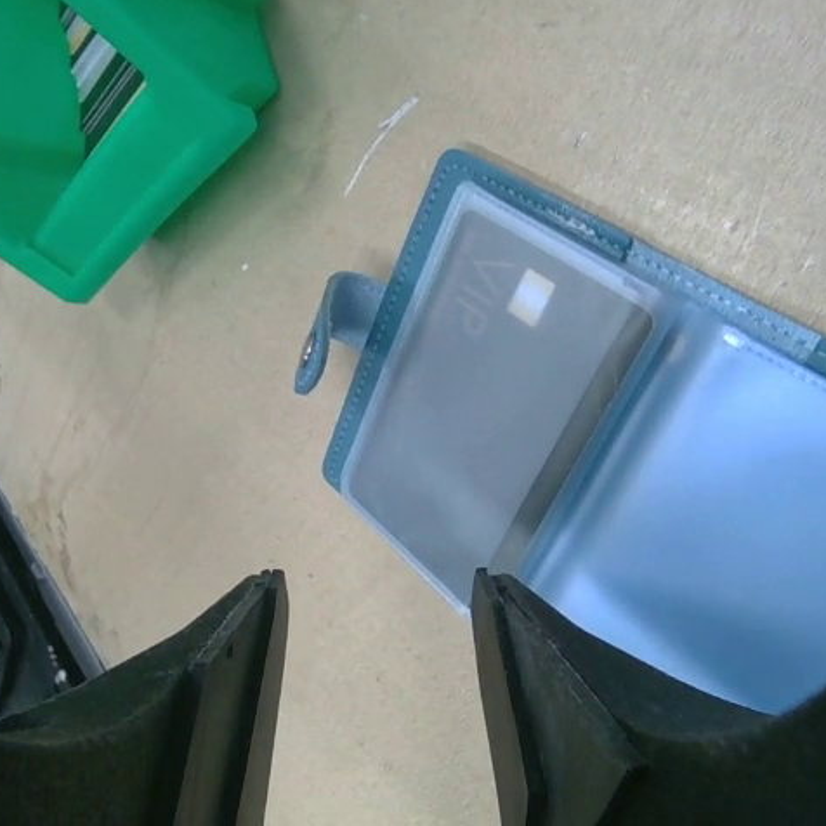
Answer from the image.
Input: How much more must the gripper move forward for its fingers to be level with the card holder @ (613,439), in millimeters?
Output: Approx. 22 mm.
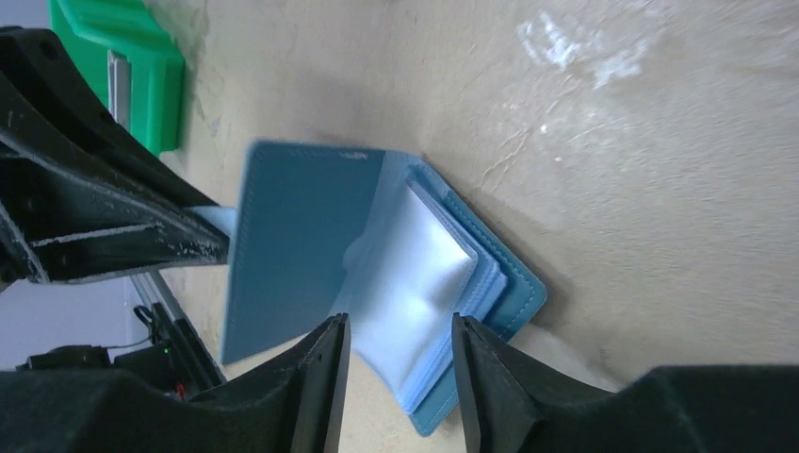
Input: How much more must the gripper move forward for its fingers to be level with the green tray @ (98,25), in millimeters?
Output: Approx. 278 mm.
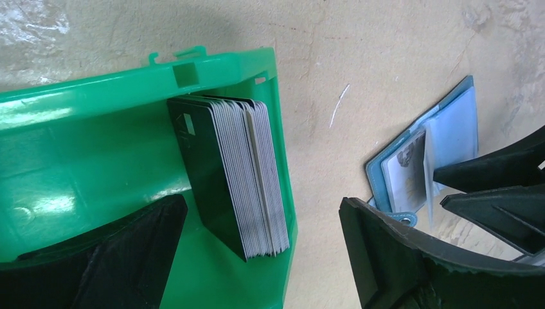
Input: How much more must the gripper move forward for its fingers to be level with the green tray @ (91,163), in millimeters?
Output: Approx. 15 mm.
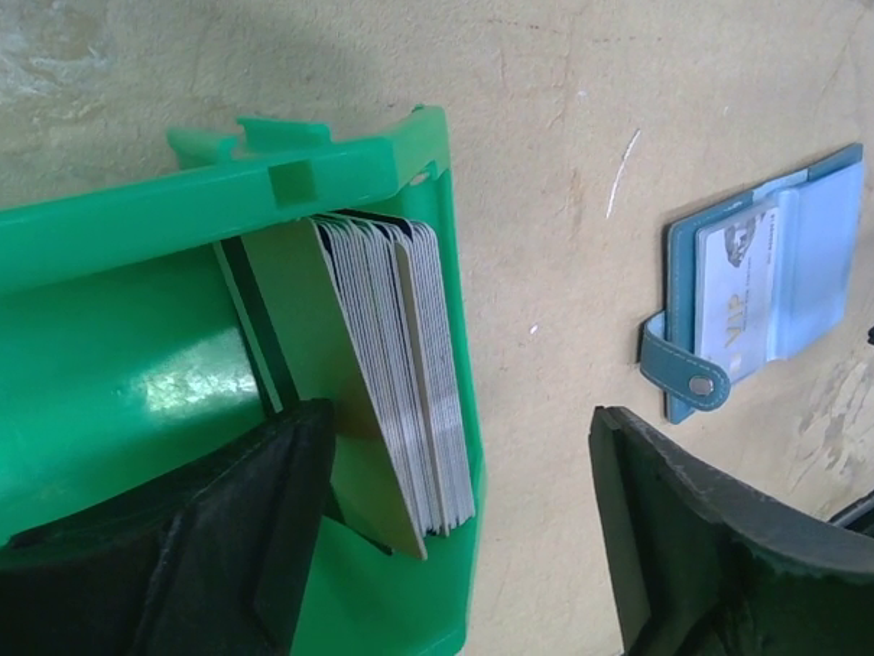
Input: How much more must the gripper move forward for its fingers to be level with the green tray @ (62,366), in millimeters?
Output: Approx. 11 mm.
